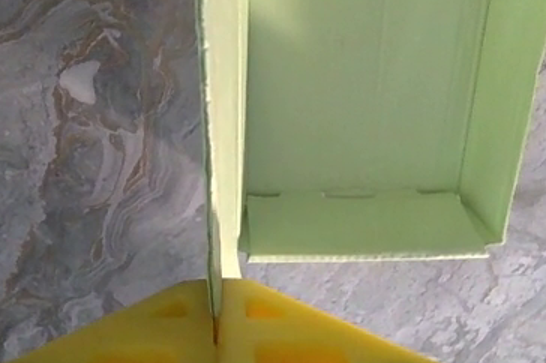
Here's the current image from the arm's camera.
Query: Left of the end effector or right of it, where's the paper box at 378,50?
Result: right
Query: Depth of the paper box at 378,50 from the viewer, in millimetres? A rough figure will do. Spell it out.
Result: two hundred fifty-one millimetres
